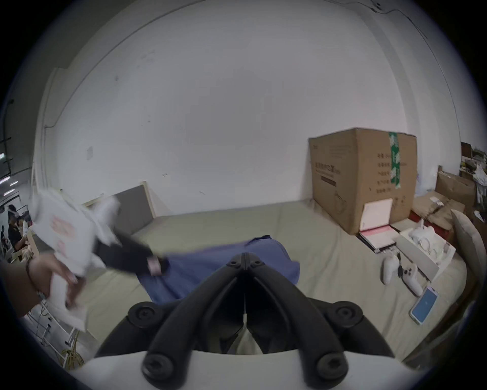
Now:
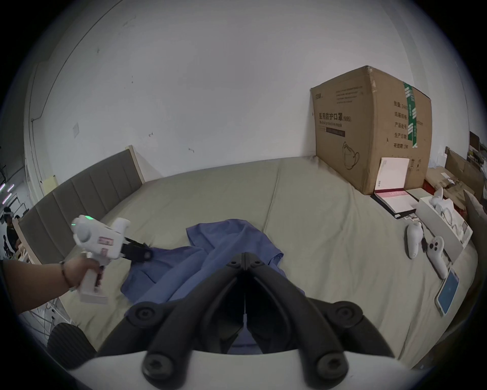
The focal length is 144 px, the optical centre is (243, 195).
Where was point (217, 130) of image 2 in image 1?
[226, 176]
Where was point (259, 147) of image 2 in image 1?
[262, 192]
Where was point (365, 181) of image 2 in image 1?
[351, 224]
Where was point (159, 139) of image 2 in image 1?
[173, 180]
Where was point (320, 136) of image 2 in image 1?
[316, 182]
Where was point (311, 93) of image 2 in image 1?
[309, 143]
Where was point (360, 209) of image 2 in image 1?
[344, 249]
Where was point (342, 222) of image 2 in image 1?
[327, 261]
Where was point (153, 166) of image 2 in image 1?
[165, 204]
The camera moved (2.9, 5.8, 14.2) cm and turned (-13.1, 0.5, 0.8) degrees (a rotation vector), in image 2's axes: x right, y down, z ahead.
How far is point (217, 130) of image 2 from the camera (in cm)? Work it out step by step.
Match in image 1: (226, 176)
Lens distortion: too large to triangulate
Estimated depth ≈ 94.0 cm
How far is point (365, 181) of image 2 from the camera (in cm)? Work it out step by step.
Match in image 1: (351, 224)
Lens distortion: too large to triangulate
Estimated depth ≈ 43.4 cm
